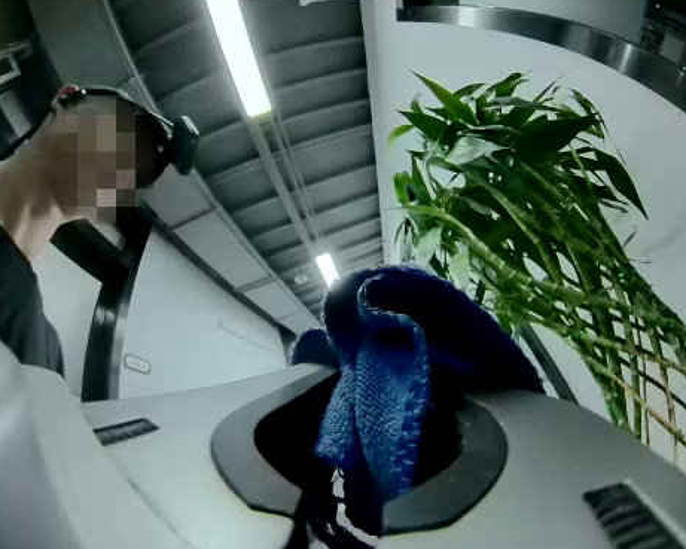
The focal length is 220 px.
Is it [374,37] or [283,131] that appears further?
[283,131]

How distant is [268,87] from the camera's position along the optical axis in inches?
64.46

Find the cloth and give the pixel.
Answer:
(389, 384)

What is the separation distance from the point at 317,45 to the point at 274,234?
2464 mm

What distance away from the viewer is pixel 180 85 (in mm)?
1376

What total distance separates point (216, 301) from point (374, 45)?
13.016 feet

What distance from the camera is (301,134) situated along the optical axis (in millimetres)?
2155

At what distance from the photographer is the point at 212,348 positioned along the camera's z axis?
292.4 centimetres

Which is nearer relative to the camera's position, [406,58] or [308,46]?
[406,58]

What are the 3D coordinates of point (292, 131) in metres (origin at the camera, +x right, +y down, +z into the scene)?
(-0.573, -1.508, 2.102)

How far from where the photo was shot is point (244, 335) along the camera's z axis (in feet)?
13.082

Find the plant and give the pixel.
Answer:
(545, 235)

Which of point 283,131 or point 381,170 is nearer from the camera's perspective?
point 283,131

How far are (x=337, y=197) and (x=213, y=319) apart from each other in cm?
258.9

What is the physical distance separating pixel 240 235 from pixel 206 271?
1.320m

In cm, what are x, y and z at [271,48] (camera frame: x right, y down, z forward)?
(-69.1, -194.5, 136.3)

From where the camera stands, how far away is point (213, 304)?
132.52 inches

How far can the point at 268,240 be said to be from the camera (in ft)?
10.873

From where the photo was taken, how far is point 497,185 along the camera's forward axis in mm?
381
